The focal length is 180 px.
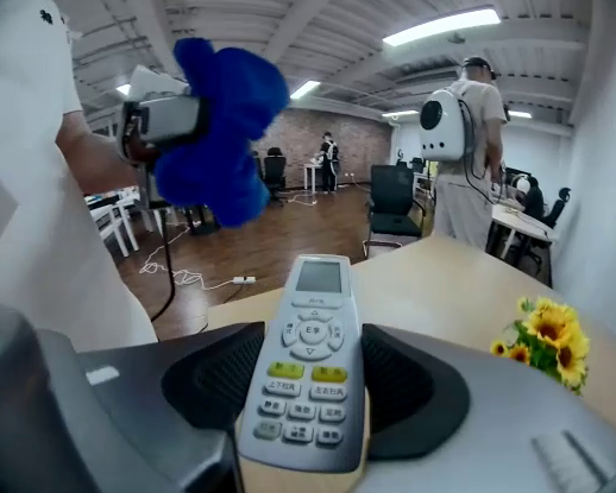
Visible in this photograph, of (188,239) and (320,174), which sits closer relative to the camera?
(188,239)

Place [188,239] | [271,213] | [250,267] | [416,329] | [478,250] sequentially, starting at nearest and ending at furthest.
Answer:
[416,329]
[478,250]
[250,267]
[188,239]
[271,213]

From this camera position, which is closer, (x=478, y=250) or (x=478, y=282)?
(x=478, y=282)

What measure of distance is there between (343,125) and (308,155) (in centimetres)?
142.7

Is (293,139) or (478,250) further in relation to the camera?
(293,139)

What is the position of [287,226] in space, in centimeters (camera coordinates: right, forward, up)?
(-30.3, 255.9, 29.2)

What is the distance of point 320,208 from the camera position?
3.286 meters

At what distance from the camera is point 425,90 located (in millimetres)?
2350

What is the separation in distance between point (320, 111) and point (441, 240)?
4.942 m

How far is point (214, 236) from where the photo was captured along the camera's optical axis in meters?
2.284

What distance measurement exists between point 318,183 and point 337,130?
172.6 cm

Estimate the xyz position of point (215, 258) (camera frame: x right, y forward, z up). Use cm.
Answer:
(-99.3, 182.0, -13.5)

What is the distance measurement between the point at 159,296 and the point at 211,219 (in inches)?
68.47

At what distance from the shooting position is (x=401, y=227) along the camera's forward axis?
1.503 meters

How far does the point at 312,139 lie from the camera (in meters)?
4.315

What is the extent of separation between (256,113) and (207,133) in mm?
29

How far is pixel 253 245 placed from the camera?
6.832 feet

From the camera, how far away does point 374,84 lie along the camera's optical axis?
2.920m

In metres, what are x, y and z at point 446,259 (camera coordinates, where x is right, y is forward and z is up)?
(0.506, 0.553, -0.054)

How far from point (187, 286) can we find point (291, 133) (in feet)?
13.777

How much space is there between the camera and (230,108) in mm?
73

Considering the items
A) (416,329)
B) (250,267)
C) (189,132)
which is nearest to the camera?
(189,132)

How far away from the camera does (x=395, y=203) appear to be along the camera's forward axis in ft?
5.505
